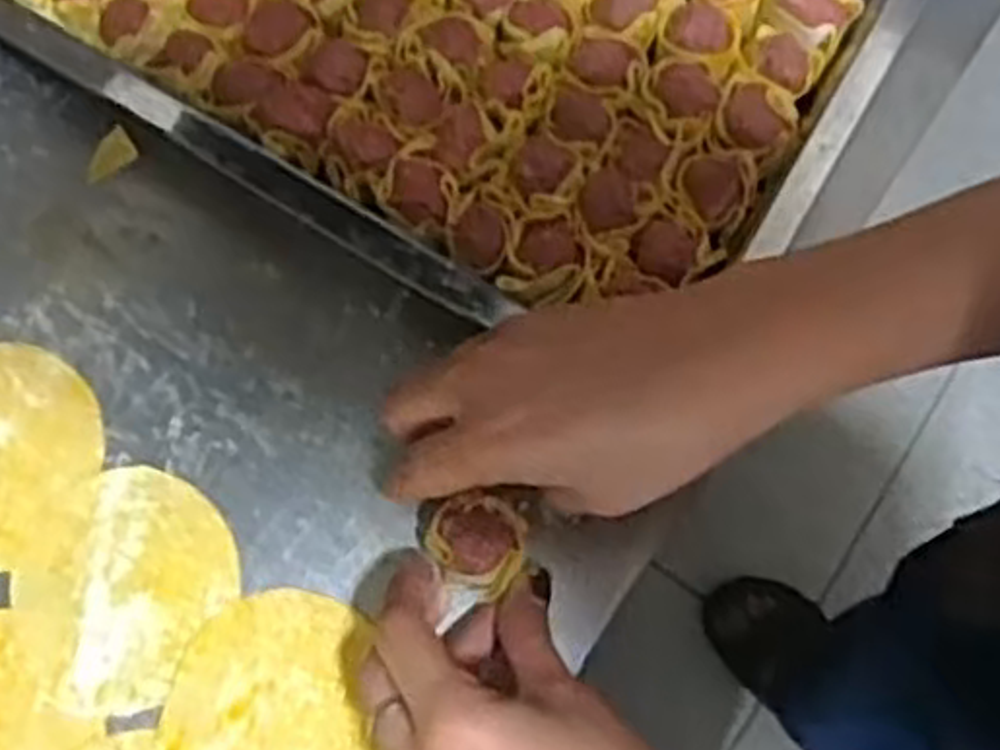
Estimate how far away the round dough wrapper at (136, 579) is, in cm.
46.2
